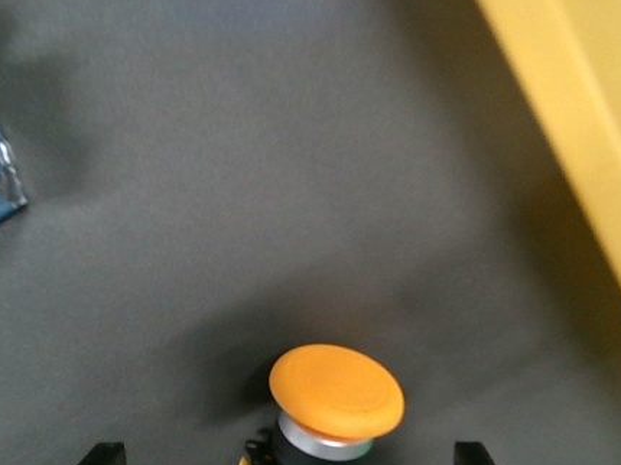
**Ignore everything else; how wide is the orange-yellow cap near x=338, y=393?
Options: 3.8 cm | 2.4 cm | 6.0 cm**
3.8 cm

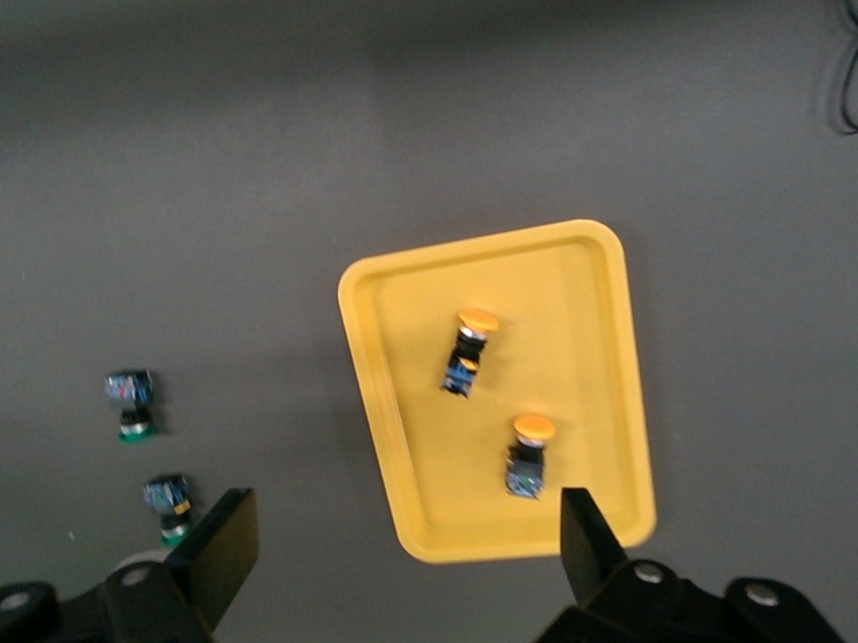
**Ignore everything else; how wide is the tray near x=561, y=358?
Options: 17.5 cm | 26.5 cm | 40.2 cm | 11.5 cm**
26.5 cm

